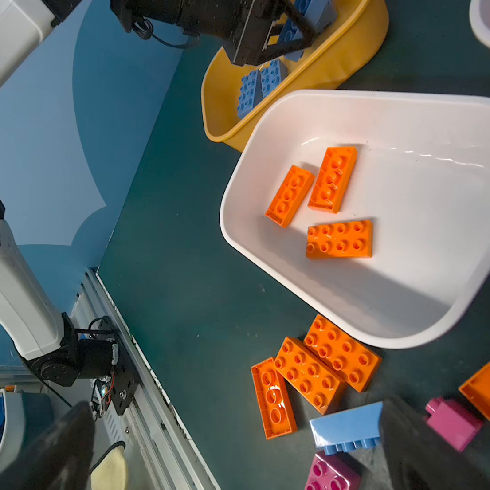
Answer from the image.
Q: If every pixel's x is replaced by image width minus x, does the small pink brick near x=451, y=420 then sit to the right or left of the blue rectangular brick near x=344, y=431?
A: left
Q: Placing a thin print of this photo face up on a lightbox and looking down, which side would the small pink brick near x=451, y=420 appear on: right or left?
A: right
